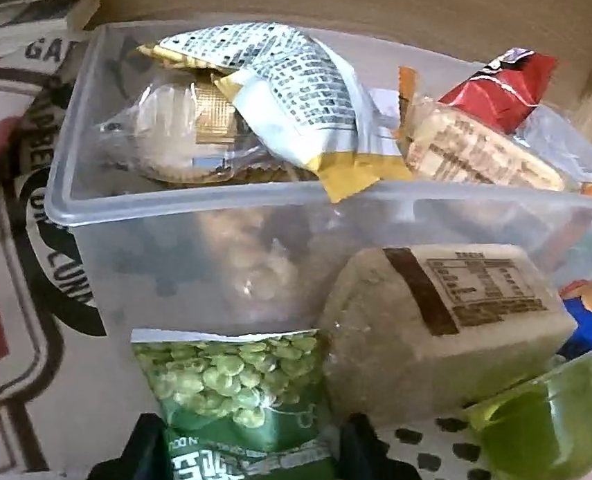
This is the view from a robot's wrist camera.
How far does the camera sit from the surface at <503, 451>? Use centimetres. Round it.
Close to 11 cm.
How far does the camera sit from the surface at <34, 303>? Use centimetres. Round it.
Close to 14 cm.
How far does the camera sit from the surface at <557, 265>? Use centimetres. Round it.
Close to 17 cm.
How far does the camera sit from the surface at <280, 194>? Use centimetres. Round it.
Close to 9 cm.
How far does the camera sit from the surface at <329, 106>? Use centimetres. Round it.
Close to 10 cm.
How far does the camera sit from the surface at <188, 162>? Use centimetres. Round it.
Close to 12 cm.
